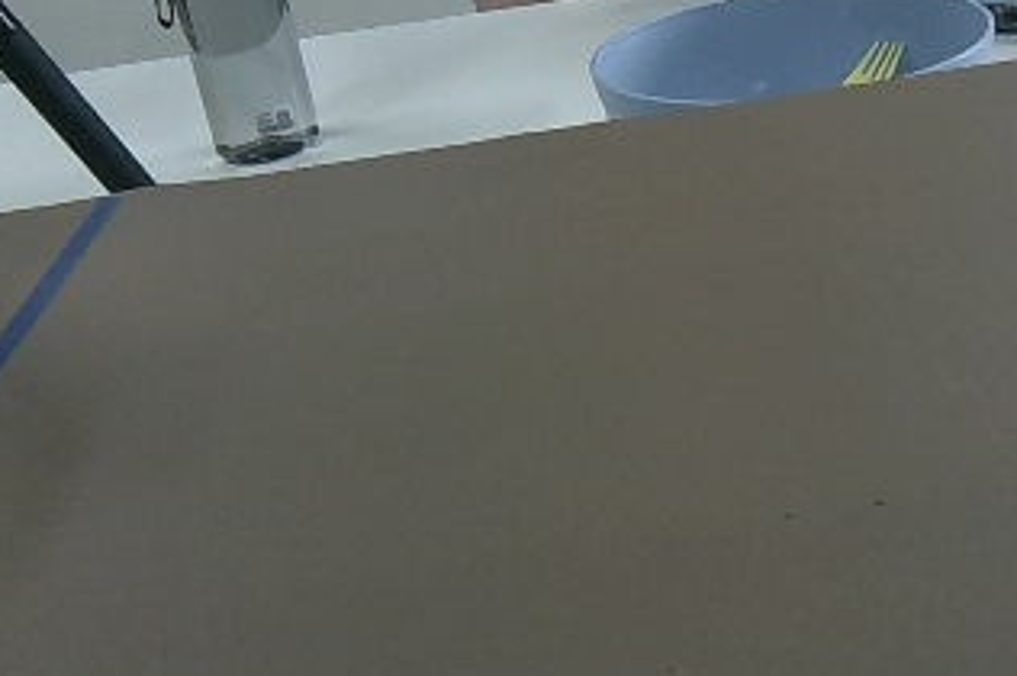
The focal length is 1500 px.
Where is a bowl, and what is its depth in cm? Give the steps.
Position in the image: (767, 43)
Opposite edges: (594, 73), (981, 9)
Apparent size = √((981 - 594)² + (73 - 9)²) = 392 px
Actual size ≈ 19.4 cm
Depth = focal length × actual size / apparent size = 1500 × 19.4 / 392 = 74.2 cm
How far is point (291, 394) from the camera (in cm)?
44.4
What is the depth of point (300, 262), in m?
0.54
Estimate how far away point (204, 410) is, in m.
0.44
